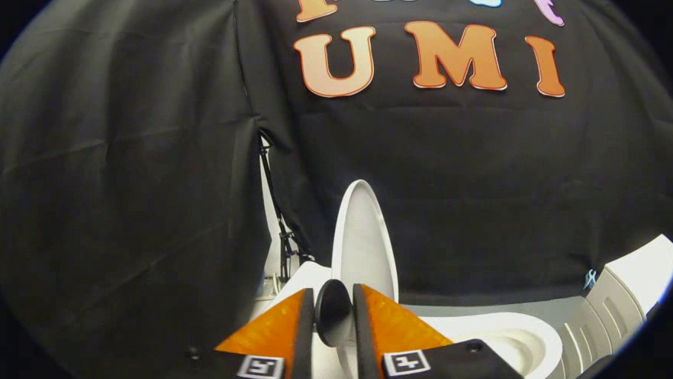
The z-distance from the camera to pixel column 154, row 194 is 635 mm.
The depth gap between pixel column 232, row 341 and the farther pixel column 317, row 241 is 1294 mm.
Pixel column 201, row 206 has a depth from the camera of 834 mm.
